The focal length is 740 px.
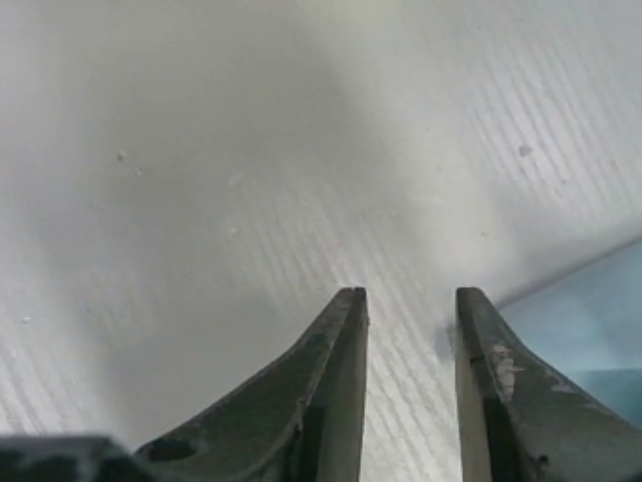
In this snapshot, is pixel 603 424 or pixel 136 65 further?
pixel 136 65

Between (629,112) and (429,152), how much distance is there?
0.068 meters

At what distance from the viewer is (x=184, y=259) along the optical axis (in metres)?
0.178

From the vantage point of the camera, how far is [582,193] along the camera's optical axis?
206 millimetres

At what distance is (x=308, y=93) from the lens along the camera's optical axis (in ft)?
0.618

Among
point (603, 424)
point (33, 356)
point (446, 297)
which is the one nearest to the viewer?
point (603, 424)

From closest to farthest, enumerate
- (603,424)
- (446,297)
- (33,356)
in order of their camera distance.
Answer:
(603,424) → (33,356) → (446,297)

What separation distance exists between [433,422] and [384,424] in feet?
0.044

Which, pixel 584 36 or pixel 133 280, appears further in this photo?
pixel 584 36

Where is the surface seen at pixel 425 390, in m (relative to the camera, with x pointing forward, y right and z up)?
(0.189, 0.027, -0.038)

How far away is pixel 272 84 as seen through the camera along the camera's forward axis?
186 millimetres

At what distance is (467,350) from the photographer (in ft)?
0.377

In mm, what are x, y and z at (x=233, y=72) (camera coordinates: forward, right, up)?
(184, -21, 41)

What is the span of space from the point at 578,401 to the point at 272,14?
0.440ft

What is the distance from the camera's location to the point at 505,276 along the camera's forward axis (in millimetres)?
197

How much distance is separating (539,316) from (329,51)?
0.090 m

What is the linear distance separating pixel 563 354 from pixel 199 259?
0.329 feet

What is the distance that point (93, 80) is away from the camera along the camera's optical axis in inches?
6.93

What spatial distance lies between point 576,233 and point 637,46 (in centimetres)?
6.4

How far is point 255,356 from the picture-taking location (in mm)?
180

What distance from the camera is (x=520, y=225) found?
200mm

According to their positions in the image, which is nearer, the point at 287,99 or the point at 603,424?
the point at 603,424

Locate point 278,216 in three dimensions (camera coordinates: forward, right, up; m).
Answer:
(0.184, -0.010, 0.006)
